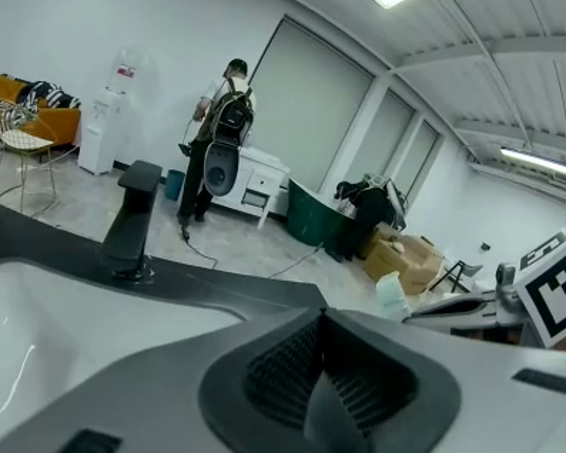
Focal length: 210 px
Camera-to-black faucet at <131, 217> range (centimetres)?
The camera is 26 centimetres from the black faucet at <131, 217>.
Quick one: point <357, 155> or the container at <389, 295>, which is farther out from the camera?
Probably point <357, 155>.
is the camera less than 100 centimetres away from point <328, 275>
Nope
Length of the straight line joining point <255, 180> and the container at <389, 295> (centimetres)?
About 221 centimetres, straight-line.
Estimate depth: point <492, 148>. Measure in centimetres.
Roughly 283 centimetres.
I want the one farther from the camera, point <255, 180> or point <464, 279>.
Looks like point <464, 279>.
